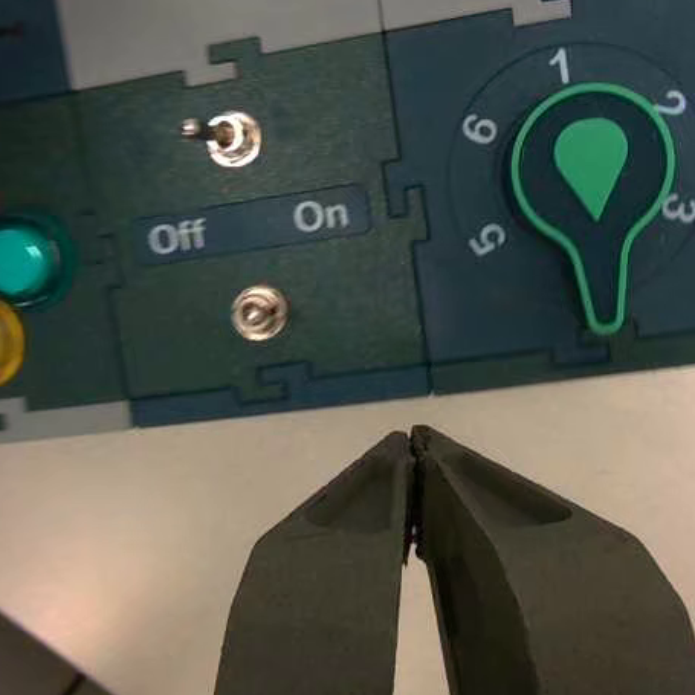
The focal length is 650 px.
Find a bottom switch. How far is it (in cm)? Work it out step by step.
Position in the image: (255, 315)
Edge pixels: (231, 313), (287, 313)
Apparent size = 287 - 231 = 56 px
Physical size ~ 1.8 cm
Depth = focal length * physical size / apparent size = 650 * 1.8 / 56 = 20.9 cm
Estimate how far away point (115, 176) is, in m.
0.20
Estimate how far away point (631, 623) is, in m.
0.07
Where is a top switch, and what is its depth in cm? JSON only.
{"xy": [228, 138], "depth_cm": 19.5}
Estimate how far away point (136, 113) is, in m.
0.20
